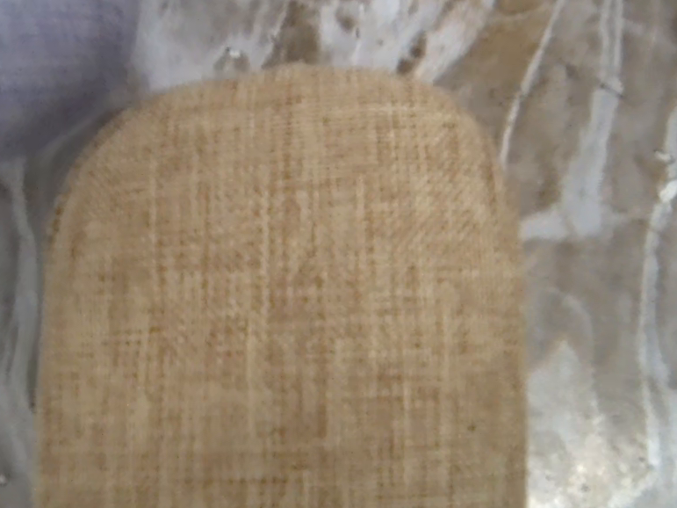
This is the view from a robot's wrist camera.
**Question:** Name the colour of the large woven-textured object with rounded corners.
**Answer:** Tan

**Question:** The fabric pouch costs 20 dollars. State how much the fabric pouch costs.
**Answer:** The fabric pouch costs 20 dollars.

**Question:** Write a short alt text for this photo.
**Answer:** A tan, woven-textured object with rounded corners lies on a grey and brown marbled surface.

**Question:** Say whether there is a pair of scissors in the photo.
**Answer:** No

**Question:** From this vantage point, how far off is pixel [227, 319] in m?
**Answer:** 0.064

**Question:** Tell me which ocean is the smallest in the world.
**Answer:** The Arctic Ocean

